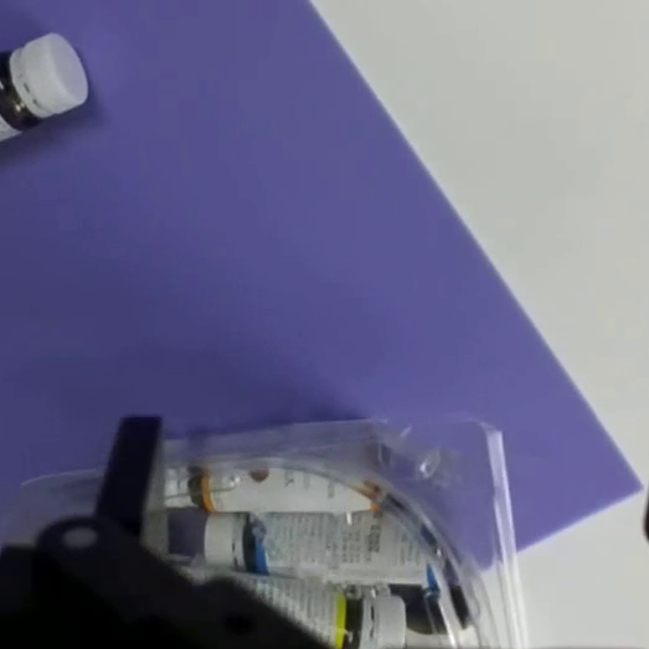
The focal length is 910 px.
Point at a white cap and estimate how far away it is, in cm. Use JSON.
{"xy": [47, 70], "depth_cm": 26.6}
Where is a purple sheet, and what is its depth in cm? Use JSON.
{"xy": [196, 258], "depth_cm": 29.7}
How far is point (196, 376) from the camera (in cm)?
31.1
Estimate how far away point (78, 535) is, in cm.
11.4
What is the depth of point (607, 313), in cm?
26.8
